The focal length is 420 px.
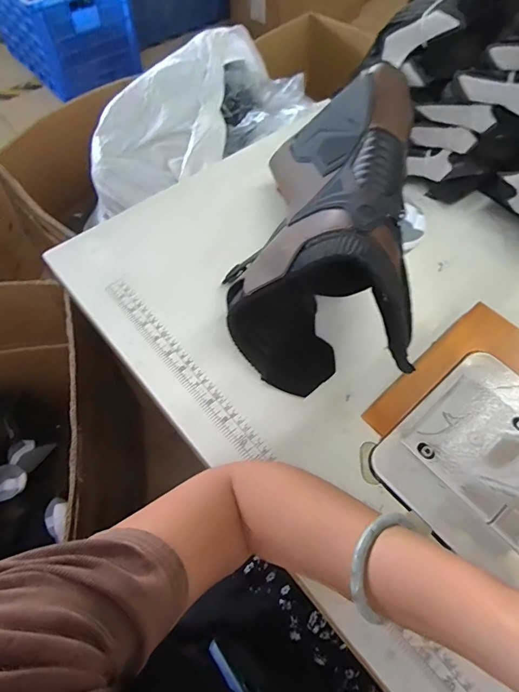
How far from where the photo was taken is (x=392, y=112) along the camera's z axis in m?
0.390

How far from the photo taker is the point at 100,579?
0.223 metres

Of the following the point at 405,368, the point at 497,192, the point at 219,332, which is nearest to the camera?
the point at 405,368

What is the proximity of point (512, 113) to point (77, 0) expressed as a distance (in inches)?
97.19

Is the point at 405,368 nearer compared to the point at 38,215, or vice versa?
the point at 405,368

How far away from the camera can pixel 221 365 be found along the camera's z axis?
0.478 metres

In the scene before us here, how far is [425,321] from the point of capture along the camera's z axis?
0.520 metres

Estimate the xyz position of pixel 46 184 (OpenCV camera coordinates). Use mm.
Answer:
(-560, -426, 1112)

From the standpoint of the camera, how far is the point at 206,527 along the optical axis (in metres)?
0.294

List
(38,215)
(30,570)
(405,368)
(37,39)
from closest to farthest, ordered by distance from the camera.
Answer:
(30,570), (405,368), (38,215), (37,39)

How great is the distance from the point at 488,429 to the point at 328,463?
0.157 m

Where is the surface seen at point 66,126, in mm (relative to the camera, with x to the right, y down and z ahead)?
(-474, -540, 1038)

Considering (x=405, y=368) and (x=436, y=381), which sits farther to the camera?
(x=436, y=381)

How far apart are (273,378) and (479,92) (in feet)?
1.327

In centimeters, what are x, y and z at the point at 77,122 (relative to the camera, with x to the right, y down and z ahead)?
(-45.4, -55.6, 105.4)

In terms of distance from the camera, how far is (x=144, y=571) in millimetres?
240

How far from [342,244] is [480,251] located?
35.2 cm

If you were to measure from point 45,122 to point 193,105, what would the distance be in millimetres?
424

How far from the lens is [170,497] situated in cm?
32.3

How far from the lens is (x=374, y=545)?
23.9cm

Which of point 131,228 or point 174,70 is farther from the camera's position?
point 174,70

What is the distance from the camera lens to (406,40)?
0.529 metres

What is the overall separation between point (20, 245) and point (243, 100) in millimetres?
999
